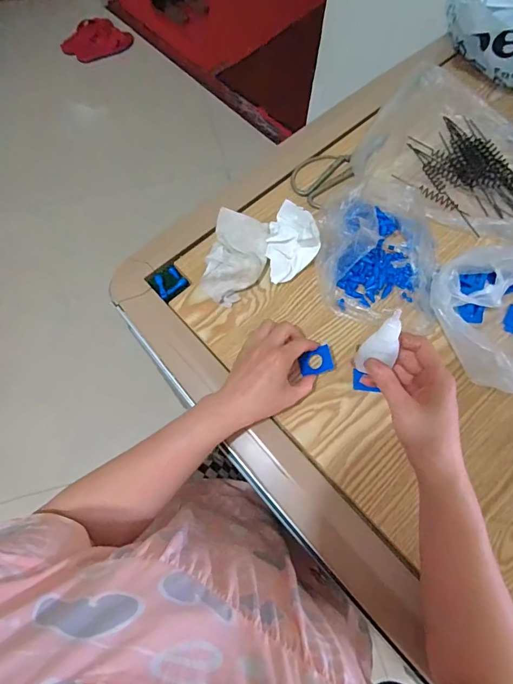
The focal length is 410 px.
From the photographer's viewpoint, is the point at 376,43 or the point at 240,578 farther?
the point at 376,43

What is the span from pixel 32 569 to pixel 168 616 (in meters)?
0.094

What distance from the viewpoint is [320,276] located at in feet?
1.764

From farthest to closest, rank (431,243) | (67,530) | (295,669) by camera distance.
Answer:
(431,243) > (67,530) > (295,669)

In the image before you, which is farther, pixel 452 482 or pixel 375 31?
pixel 375 31

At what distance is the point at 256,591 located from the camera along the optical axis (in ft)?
1.150

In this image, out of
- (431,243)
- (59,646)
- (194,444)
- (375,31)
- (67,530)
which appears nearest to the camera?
(59,646)

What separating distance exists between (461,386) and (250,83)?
6.343 ft

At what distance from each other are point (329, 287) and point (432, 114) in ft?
1.241

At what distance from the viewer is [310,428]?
0.482 metres

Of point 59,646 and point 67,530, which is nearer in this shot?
point 59,646

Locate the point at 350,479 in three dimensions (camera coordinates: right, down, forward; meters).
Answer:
(0.107, 0.155, 0.464)

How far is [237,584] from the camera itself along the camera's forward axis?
13.73 inches

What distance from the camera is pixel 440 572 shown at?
1.218 feet

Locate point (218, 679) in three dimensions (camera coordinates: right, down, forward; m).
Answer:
(-0.023, 0.201, 0.245)

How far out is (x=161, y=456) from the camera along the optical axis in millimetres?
413

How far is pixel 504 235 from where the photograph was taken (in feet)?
1.878

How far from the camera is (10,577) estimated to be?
0.833 feet

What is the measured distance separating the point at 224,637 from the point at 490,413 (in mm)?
388

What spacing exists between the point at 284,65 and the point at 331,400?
6.326 ft

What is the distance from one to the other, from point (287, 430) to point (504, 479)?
0.823 feet

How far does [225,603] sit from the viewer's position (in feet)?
1.015

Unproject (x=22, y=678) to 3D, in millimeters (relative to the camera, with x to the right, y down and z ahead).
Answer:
(-112, 162, 198)
